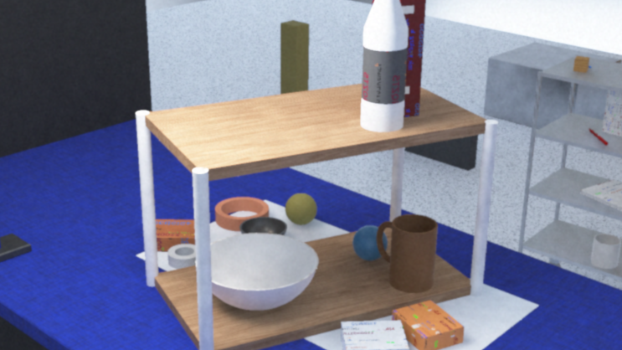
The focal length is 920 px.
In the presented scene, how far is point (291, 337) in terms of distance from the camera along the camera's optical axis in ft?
4.26

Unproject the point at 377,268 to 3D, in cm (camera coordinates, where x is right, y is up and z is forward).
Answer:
(10.5, -14.9, 147.0)

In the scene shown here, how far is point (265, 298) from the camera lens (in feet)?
4.24

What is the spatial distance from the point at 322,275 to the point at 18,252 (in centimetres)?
50.8

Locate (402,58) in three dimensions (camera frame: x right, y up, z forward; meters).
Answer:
(0.123, 0.158, 1.249)

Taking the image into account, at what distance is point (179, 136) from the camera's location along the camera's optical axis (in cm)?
125.1

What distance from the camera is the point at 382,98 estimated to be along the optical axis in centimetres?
126.1

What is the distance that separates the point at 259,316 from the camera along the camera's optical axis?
1.33 metres

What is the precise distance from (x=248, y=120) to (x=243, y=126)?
0.02 metres

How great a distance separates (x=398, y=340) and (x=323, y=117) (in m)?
0.33

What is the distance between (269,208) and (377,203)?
0.20 metres

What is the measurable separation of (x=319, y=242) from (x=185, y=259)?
0.746 ft

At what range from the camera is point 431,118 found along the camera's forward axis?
133.5 cm

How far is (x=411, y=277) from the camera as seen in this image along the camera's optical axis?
1.39m

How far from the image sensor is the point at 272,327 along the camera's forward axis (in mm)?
1303

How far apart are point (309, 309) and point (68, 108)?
926 mm

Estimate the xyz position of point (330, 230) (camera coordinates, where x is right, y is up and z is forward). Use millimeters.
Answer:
(34, -98, 1632)

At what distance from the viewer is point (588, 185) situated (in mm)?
2829

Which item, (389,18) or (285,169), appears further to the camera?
(285,169)
